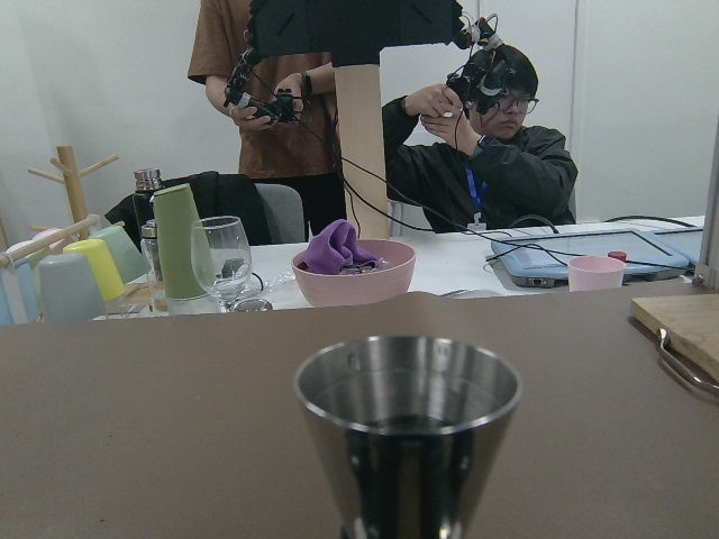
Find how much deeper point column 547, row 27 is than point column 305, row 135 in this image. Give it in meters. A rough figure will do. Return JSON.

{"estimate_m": 0.8}

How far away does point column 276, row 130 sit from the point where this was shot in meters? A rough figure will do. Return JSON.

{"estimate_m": 1.5}

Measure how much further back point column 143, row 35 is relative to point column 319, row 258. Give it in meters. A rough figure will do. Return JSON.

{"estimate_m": 1.5}

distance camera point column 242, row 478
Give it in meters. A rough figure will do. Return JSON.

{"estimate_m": 0.3}

